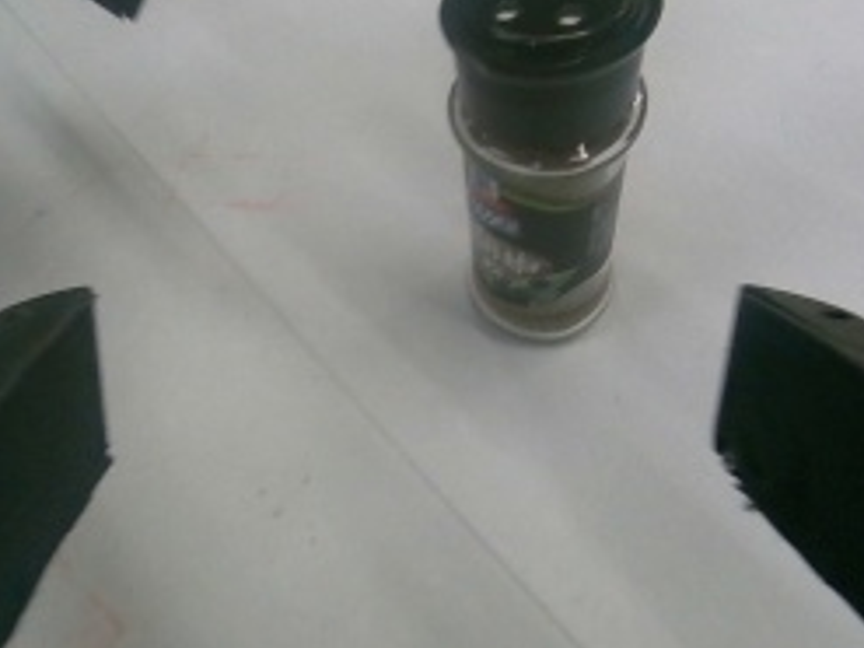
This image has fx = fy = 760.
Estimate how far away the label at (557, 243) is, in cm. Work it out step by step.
True size ≈ 3.5 cm
Endpoints: (472, 231), (610, 251)
Apparent size = √((610 - 472)² + (251 - 231)²) = 139 px
Depth = focal length × true size / apparent size = 760 × 3.5 / 139 = 19.1 cm
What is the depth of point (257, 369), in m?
0.232
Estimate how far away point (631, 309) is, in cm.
22.0
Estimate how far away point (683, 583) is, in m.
0.179
